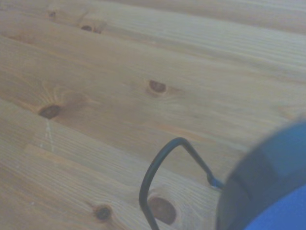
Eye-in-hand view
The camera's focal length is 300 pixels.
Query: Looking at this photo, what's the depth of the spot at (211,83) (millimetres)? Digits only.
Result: 341
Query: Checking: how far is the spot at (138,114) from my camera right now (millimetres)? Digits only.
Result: 346
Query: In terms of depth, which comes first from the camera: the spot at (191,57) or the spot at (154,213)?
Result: spot at (154,213)
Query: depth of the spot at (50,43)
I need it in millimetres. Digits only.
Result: 448
